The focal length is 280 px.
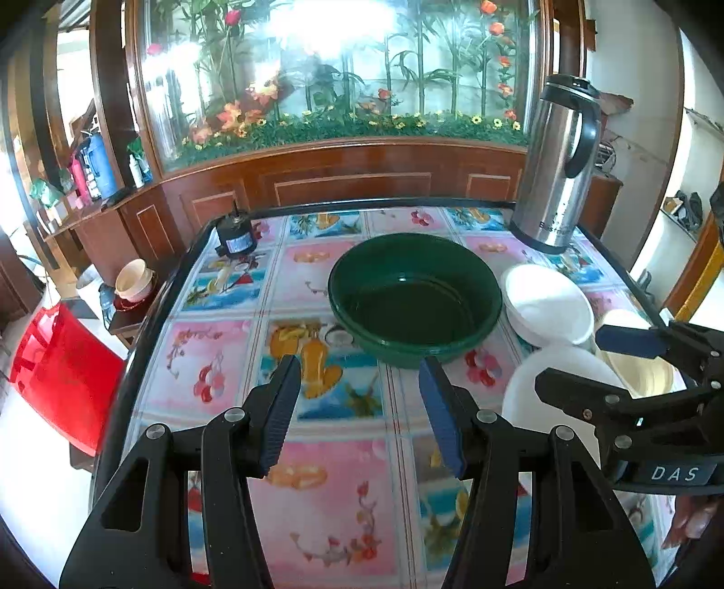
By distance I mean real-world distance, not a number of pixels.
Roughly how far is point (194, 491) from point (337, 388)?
177 millimetres

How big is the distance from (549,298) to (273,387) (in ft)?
1.175

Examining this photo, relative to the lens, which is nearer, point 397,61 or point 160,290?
point 160,290

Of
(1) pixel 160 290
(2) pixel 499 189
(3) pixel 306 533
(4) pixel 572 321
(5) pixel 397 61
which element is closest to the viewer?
(3) pixel 306 533

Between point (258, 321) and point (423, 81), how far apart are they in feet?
3.801

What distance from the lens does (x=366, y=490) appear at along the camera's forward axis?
0.610 feet

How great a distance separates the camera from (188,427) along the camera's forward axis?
22.0 centimetres

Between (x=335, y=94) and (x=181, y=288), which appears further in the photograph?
(x=335, y=94)

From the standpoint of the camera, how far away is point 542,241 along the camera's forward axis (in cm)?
39.1

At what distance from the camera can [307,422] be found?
0.231m

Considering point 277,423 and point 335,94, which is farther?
point 335,94

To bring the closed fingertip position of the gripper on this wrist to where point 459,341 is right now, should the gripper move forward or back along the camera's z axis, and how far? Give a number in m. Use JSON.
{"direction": "forward", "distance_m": 0.082}

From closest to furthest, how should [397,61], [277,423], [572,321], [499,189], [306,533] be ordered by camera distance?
[277,423] < [306,533] < [572,321] < [397,61] < [499,189]

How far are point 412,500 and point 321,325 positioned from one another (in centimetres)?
20.7

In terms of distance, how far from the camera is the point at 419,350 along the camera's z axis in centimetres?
21.0

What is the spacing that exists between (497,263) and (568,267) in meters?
0.147

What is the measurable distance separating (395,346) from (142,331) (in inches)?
13.56

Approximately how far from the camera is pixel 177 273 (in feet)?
1.279

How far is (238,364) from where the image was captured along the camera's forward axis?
0.904ft

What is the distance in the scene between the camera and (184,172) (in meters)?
0.957

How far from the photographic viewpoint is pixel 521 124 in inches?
38.16

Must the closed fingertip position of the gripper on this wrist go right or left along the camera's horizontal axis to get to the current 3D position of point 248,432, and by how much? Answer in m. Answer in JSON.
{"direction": "left", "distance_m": 0.032}

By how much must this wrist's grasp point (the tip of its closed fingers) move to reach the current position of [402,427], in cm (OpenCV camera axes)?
(3.9, 8.0, 9.4)

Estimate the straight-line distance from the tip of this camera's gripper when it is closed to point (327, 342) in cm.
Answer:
16.8

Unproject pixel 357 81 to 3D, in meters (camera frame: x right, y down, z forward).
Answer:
(-0.006, -0.863, 0.881)

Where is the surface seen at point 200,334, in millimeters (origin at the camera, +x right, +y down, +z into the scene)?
(-197, 48, 306)

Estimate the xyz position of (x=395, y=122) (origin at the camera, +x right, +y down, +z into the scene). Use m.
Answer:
(0.150, -0.713, 0.979)
